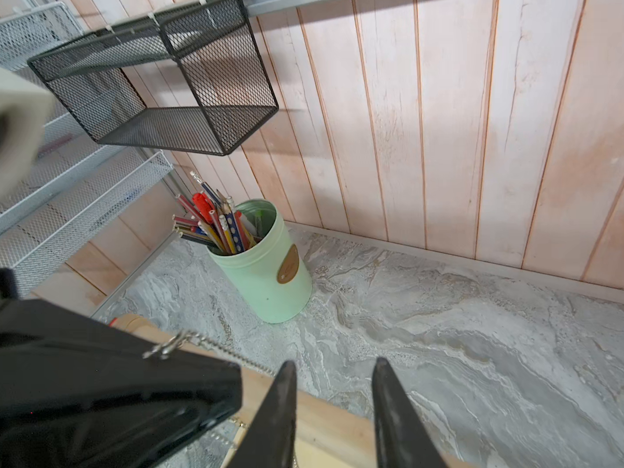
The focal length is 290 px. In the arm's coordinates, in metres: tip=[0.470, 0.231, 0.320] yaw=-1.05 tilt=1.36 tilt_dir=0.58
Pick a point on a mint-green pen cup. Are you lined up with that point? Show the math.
Mint-green pen cup: at (268, 273)
Where the gripper would land, going straight down: (372, 435)
Error right in the image ~ -0.150 m
Error up in the image ~ 0.216 m
Image right, in the arm's axes = (cos(yaw), sin(yaw)) = (cos(-1.05), sin(-1.05)) = (0.498, -0.867)
Image up, in the arm's axes = (-sin(yaw), cos(yaw)) = (0.867, 0.498)
Move = error right * image right + error up * image up = -0.150 * (0.498, -0.867) + 0.216 * (0.867, 0.498) = (0.113, 0.238) m
Goal = tip + move = (0.470, 0.231) + (0.113, 0.238) = (0.583, 0.469) m
Length of the move = sqrt(0.113**2 + 0.238**2) = 0.263 m
Lined up (within 0.02 m)? 0.263 >= 0.02, so no
